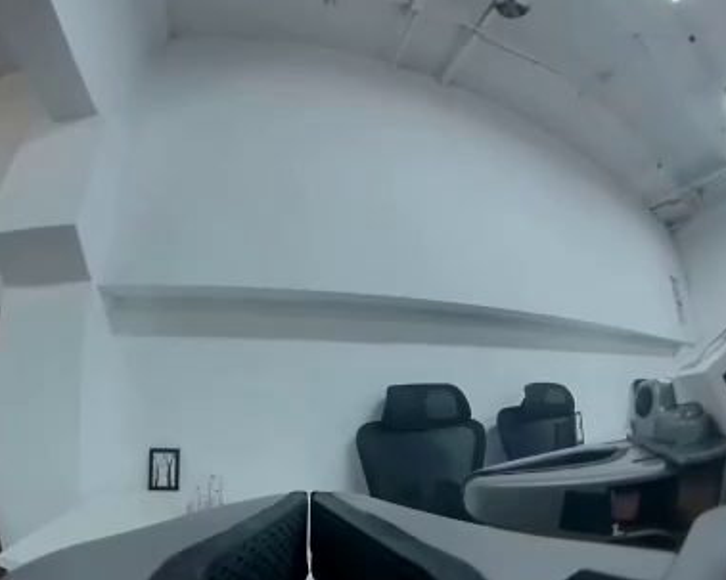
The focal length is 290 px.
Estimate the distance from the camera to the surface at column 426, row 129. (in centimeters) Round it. As far as I can tell, the surface at column 426, row 129 is 155 centimetres from the camera.
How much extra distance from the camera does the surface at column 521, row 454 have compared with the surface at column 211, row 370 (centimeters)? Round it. Behind the surface at column 211, row 370, at a greater camera distance, sits the surface at column 521, row 454, by 15 centimetres.
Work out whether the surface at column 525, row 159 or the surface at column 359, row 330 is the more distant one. Checking the surface at column 525, row 159 against the surface at column 359, row 330, the farther from the camera turns out to be the surface at column 525, row 159.
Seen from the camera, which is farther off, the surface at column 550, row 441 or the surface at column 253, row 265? Of the surface at column 550, row 441 and the surface at column 253, row 265, the one farther from the camera is the surface at column 550, row 441.
